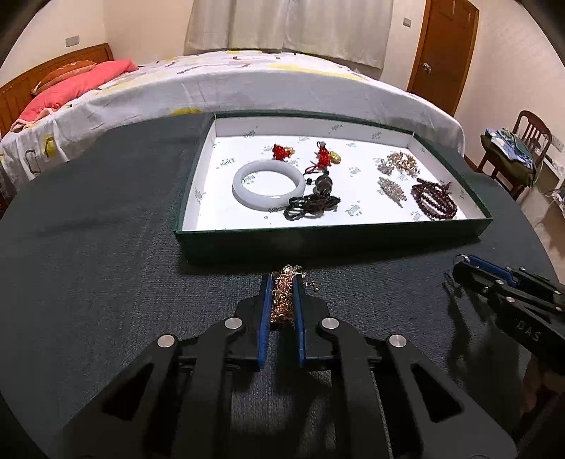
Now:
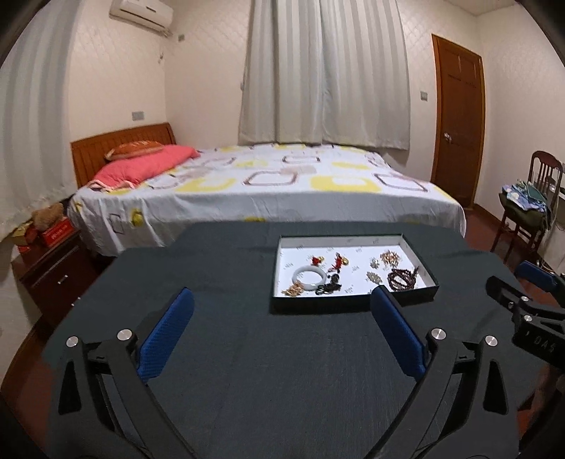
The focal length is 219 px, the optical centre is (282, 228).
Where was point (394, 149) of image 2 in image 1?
[366, 66]
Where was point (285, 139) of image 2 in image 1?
[239, 44]
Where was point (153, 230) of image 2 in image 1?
[65, 156]
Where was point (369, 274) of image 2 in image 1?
[383, 182]
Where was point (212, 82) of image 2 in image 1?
out of view
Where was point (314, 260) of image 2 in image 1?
[278, 150]
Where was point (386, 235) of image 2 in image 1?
[391, 130]
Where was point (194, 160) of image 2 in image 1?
[129, 73]
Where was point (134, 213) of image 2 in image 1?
[46, 141]
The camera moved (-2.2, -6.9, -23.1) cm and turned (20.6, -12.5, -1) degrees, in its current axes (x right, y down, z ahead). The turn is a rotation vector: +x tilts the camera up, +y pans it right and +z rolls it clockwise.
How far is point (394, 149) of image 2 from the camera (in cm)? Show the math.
Same point in image 1: (366, 66)
Lens distortion: too large to triangulate
Depth by eye ≈ 189.4 cm
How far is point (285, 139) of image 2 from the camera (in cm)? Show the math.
Same point in image 1: (239, 44)
Lens distortion: too large to triangulate
Depth by eye ≈ 191.9 cm
